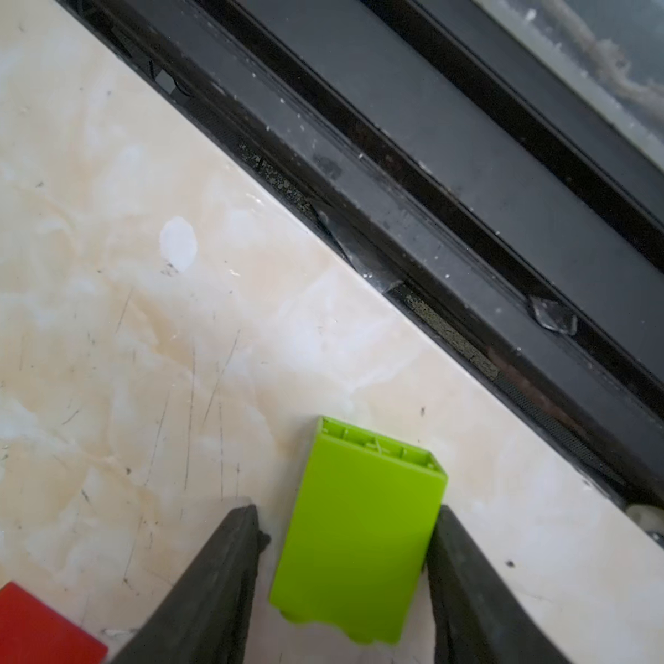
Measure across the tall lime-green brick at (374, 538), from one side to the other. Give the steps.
True size ≈ 3.2 cm
Opposite edges: (292, 514), (425, 554)
Size in the image = sqrt((425 - 292)^2 + (554 - 514)^2) = 139 px
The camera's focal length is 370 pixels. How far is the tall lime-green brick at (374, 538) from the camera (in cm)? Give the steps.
Depth = focal length * true size / size in the image = 370 * 3.2 / 139 = 8.5 cm
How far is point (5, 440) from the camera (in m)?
0.097
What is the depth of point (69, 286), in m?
0.097
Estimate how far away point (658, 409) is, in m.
0.099
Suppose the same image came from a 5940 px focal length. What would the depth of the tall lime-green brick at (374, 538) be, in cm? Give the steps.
Depth = focal length * true size / size in the image = 5940 * 3.2 / 139 = 136.7 cm
